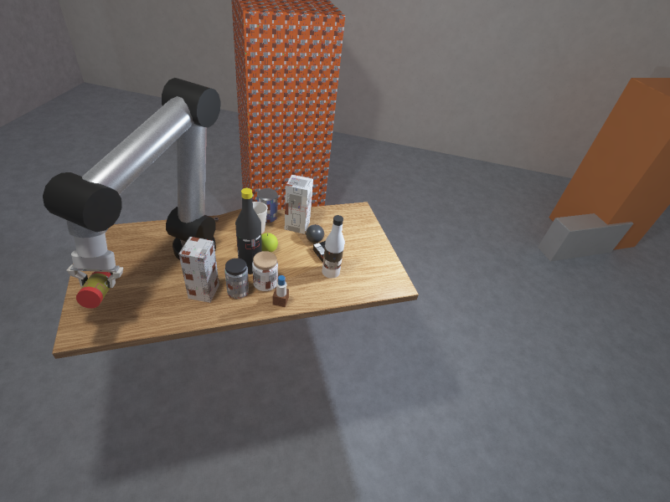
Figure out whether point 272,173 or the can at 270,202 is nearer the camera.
can at 270,202
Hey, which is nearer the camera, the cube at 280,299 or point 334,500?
cube at 280,299
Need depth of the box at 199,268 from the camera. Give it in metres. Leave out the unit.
1.13
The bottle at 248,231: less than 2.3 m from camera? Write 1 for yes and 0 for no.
1
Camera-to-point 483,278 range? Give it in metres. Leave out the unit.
2.79
